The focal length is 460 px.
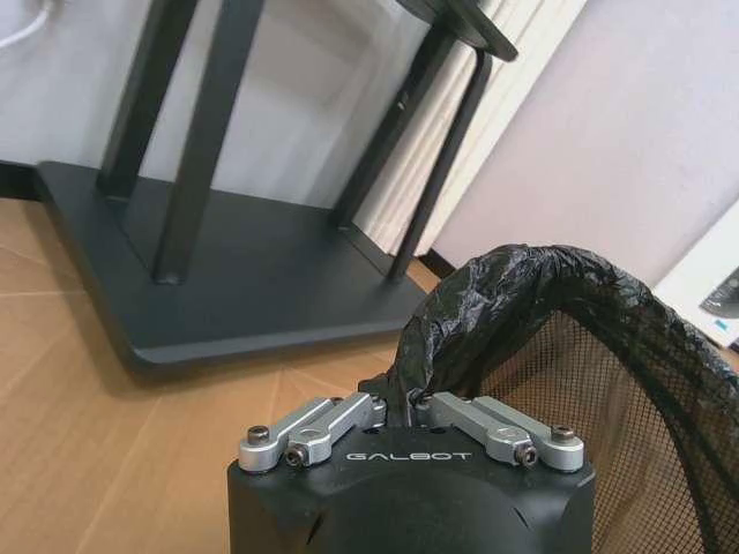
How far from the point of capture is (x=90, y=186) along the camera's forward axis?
0.693 metres

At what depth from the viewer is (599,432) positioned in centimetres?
26.3

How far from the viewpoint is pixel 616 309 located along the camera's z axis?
0.251m

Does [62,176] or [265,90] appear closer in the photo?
[62,176]

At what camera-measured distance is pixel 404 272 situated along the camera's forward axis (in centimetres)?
101.6

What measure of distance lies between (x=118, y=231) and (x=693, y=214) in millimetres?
1221

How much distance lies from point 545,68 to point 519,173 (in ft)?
0.956

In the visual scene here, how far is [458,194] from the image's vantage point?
138.0 cm

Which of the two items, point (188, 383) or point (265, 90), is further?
point (265, 90)

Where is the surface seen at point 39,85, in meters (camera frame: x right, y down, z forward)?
(-0.470, -0.281, 0.647)

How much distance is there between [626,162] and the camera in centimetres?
116.3

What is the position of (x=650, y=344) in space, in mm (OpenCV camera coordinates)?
(153, 34, 246)

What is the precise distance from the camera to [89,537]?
0.404m

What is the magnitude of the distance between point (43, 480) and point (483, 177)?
1.270 m

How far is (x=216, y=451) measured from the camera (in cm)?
54.0

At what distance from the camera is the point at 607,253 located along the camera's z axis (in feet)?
3.900

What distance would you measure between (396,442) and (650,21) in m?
1.373

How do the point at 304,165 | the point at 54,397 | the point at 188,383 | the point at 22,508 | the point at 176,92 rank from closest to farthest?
the point at 22,508, the point at 54,397, the point at 188,383, the point at 176,92, the point at 304,165

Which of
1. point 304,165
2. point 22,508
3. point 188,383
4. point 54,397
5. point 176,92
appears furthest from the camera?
point 304,165

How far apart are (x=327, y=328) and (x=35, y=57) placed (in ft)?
1.829

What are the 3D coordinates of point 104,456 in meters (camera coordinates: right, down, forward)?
(-0.274, 0.180, 0.467)

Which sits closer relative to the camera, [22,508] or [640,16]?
[22,508]

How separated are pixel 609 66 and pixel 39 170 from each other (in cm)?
128.0
